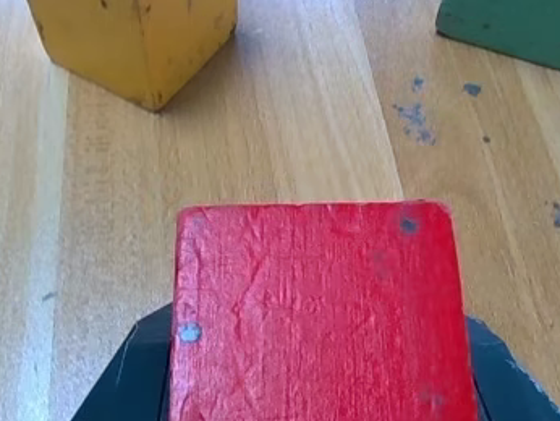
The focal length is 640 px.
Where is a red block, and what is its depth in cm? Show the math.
Location: (318, 344)
Edge pixels: (173, 348), (467, 344)
Span in the image = sqrt((467 - 173)^2 + (348 - 344)^2) = 294 px
Physical span: about 3.7 cm
Depth = focal length * physical span / span in the image = 640 * 3.7 / 294 = 8.1 cm
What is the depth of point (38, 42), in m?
0.18
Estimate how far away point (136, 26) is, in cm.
14.4
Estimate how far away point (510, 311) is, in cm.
13.3
